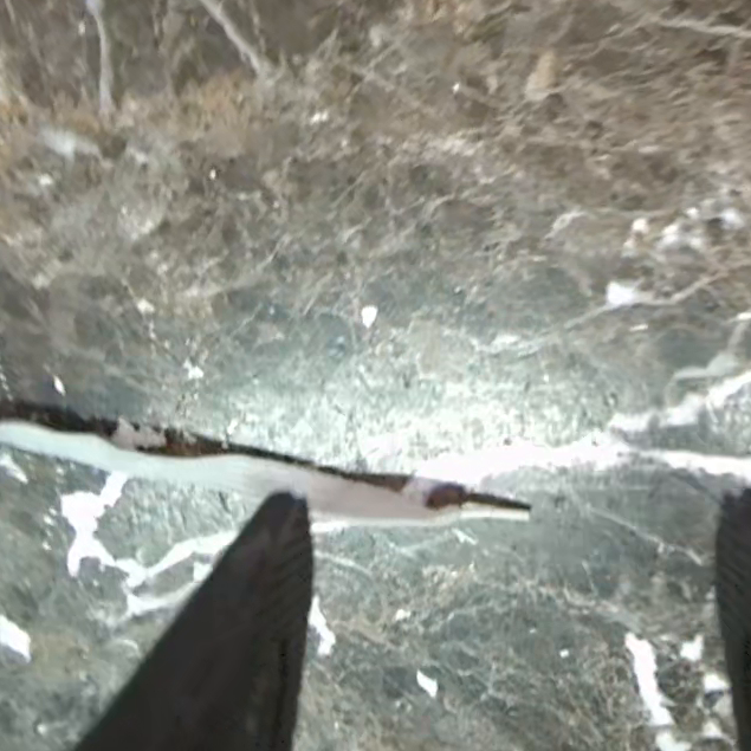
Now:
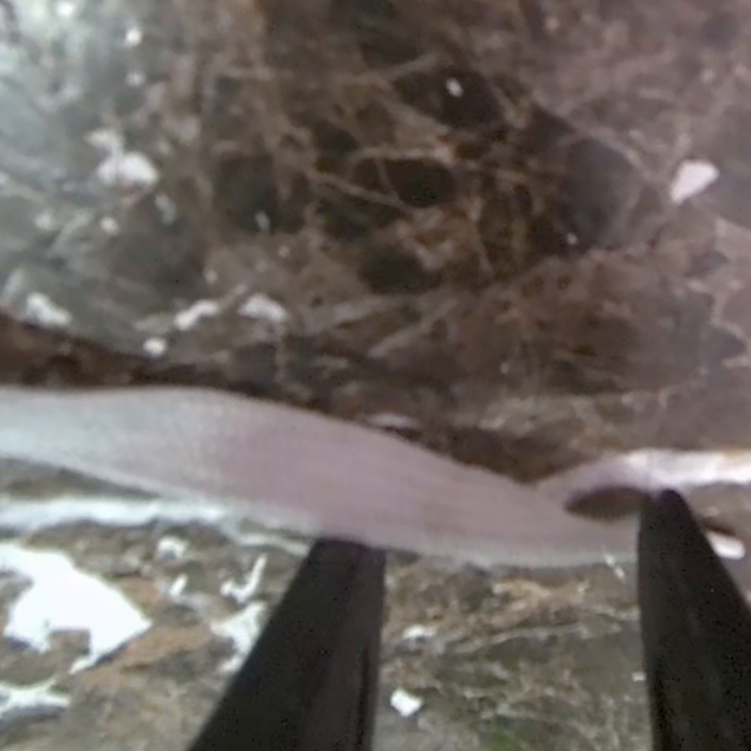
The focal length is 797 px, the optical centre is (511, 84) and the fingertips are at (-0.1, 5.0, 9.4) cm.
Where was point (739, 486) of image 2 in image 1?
[510, 474]
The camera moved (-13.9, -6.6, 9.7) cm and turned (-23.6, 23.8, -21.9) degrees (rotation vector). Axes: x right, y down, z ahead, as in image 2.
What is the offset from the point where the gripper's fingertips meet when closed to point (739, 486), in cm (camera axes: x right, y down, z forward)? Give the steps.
In image 1: (510, 474)
Lens distortion: small
Without the rotation = (510, 474) rotated by (23.6, -23.8, 21.9) degrees = (89, 51)
Disparity in x = 89 - 739 = -650 px
Pixels from centre = 89 - 511 = -422 px
Depth = (focal length × move right - pixels from centre × move ahead) / disparity = (797 × (-13.9) - (-422) × 9.7) / (-650) = (-11078.3 - (-4093.4)) / (-650) = -6984.9 / (-650) = 10.7 cm
Right of the camera ≈ 3.1 cm
Down from the camera ≈ 5.1 cm
Offset = (right, down, depth) - fingertips = (3.1, 5.1, 10.7) - (-0.1, 5.0, 9.4) = (3.2, 0.1, 1.3) cm
Between the fingers? maybe
